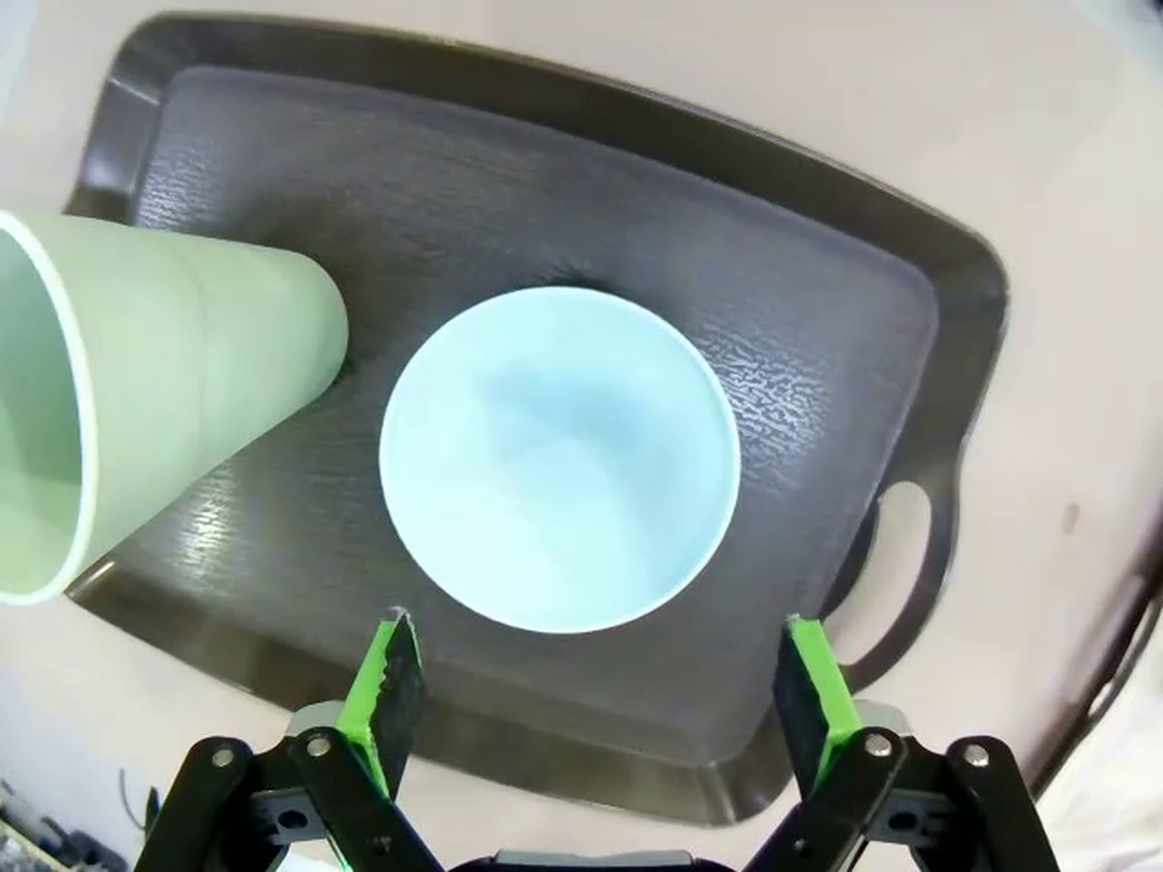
the light blue round bowl @ (562,453) width: 11.3 cm
dist the dark brown plastic tray @ (853,329) to the light blue round bowl @ (562,453): 12.6 cm
